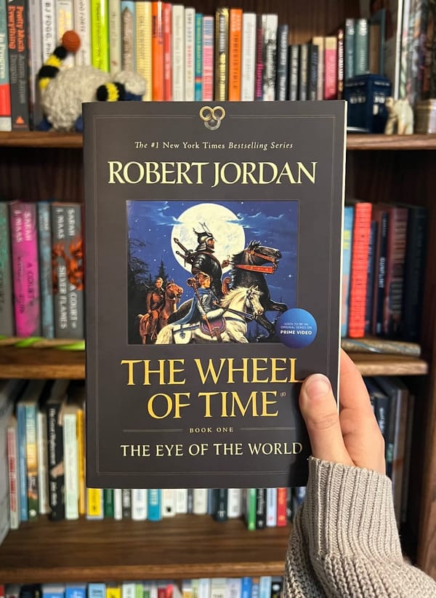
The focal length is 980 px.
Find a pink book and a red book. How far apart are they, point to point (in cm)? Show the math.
Pink book: at (25, 268), depth ≈ 153.8 cm
Red book: at (360, 270), depth ≈ 154.9 cm
Difference in the image plane ≈ 52.8 cm
Depth difference = 154.9 − 153.8 = 1.1 cm
Straight-line distance = √(difference in the image plane² + depth difference²) = √(52.8² + 1.1²) = 52.8 cm
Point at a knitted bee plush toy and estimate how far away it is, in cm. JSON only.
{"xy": [79, 87], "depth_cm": 144.9}
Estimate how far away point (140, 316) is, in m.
1.08
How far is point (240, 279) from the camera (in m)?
1.07
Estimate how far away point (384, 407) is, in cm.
157.4
